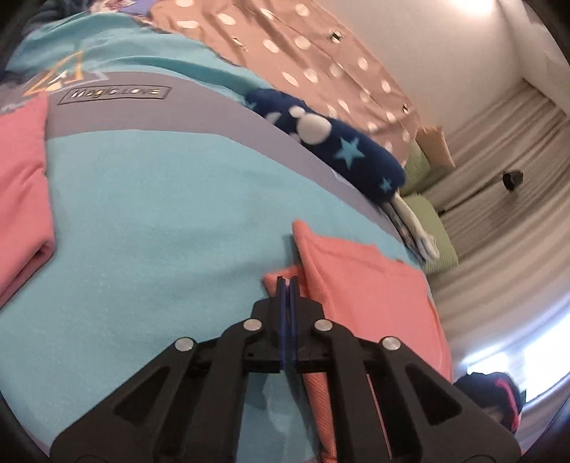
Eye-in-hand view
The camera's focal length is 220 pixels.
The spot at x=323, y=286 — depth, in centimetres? 13.4
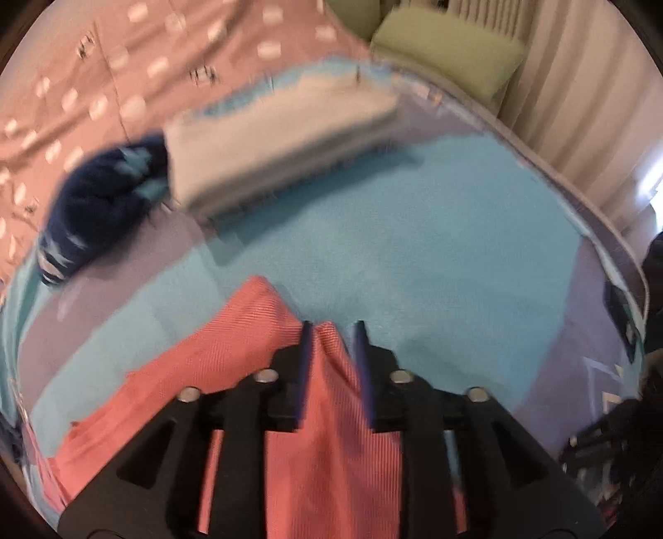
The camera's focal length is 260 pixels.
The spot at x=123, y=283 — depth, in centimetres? 17.6
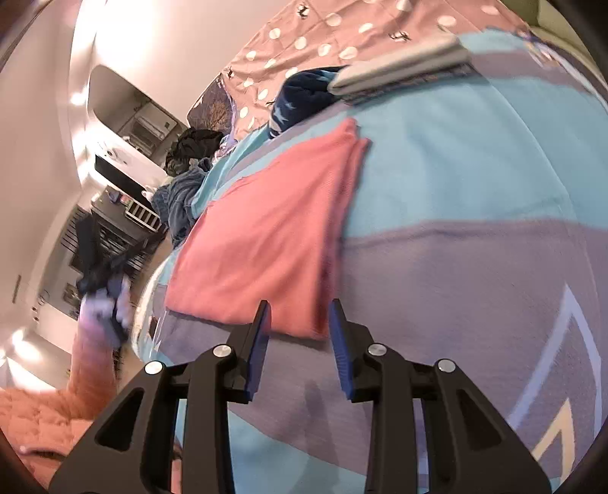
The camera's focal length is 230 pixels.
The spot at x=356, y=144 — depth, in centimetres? 25.2
